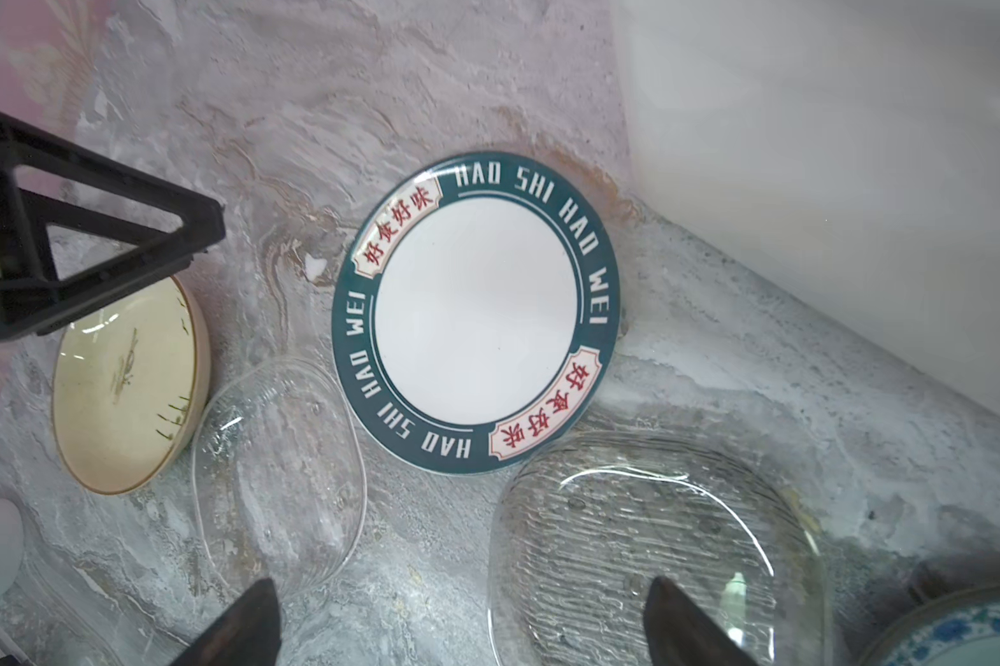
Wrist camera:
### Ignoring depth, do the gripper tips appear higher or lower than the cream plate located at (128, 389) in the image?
The gripper tips are lower in the image.

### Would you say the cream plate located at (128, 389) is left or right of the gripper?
Left!

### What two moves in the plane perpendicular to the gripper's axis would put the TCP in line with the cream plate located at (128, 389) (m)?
Go 0.291 m to the left and 0.102 m down.

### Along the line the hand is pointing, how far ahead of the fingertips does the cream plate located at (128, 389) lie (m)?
Something like 0.261 m.

